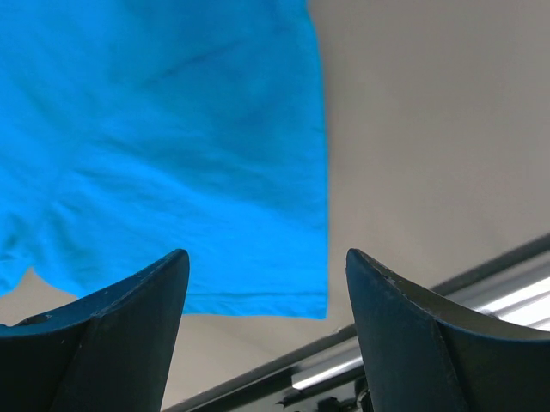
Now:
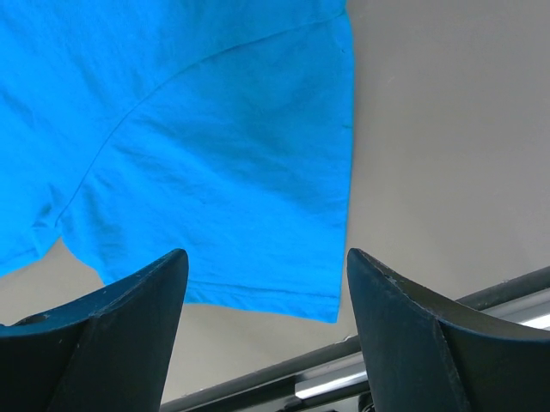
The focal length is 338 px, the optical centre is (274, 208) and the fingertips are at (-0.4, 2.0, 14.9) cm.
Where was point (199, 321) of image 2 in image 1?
[190, 329]
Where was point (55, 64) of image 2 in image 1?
out of view
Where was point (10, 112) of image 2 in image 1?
out of view
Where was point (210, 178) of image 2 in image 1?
[182, 192]
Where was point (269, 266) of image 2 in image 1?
[254, 272]
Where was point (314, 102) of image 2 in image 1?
[283, 108]
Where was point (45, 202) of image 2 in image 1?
[10, 233]
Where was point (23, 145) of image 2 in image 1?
out of view
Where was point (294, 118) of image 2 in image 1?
[264, 126]
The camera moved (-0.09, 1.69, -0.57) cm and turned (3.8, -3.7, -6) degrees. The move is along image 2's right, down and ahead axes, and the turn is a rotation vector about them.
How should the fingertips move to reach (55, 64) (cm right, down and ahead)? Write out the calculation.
Match in image 1: out of view, so can't triangulate
Depth ≈ 16.8 cm
Right of the camera ≈ -11.1 cm
Down from the camera ≈ -7.3 cm
From the fingertips = (right, down, depth) − fingertips = (-11.1, -7.3, 16.8) − (-0.4, 2.0, 14.9) = (-10.7, -9.3, 1.9) cm
Would the fingertips close on that exact spot? no
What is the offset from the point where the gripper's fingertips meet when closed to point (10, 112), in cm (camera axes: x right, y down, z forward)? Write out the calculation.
Match in image 1: out of view, so can't triangulate
Depth ≈ 18.5 cm
Right of the camera ≈ -14.7 cm
Down from the camera ≈ -5.3 cm
From the fingertips = (right, down, depth) − fingertips = (-14.7, -5.3, 18.5) − (-0.4, 2.0, 14.9) = (-14.3, -7.3, 3.6) cm
Would the fingertips close on that exact spot? no
